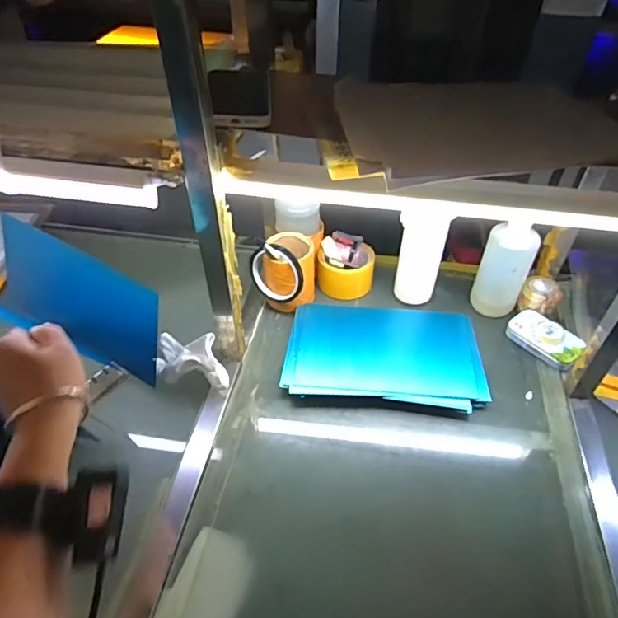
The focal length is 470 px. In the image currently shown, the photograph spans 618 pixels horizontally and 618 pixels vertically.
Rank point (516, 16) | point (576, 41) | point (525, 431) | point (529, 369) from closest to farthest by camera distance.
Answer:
point (525, 431), point (529, 369), point (576, 41), point (516, 16)

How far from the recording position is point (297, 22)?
1466 mm

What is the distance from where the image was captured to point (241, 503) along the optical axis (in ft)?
1.798

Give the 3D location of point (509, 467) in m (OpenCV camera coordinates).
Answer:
(0.252, 0.200, 0.569)

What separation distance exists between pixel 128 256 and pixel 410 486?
737 millimetres

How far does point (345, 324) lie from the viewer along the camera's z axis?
740 millimetres

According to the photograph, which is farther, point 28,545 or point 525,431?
point 525,431

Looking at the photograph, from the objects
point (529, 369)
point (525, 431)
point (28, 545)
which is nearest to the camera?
point (28, 545)

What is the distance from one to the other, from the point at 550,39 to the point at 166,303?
43.98 inches

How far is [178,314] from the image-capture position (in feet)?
3.475

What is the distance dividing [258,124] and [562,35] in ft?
3.388

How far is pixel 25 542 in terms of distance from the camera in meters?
0.314

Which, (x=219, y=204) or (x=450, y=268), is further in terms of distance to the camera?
(x=450, y=268)

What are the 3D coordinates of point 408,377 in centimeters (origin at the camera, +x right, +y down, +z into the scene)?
(14.4, 10.2, 67.2)

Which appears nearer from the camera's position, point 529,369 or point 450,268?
point 529,369

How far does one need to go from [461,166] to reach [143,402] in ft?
2.316

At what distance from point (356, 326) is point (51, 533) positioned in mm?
502

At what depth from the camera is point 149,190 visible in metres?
0.527

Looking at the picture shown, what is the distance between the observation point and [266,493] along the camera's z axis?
0.558 m

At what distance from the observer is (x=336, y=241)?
2.678ft

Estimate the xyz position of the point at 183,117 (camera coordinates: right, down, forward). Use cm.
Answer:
(-11.6, -17.6, 46.3)

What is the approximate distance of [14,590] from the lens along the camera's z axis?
29.3cm

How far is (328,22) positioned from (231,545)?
4.435ft
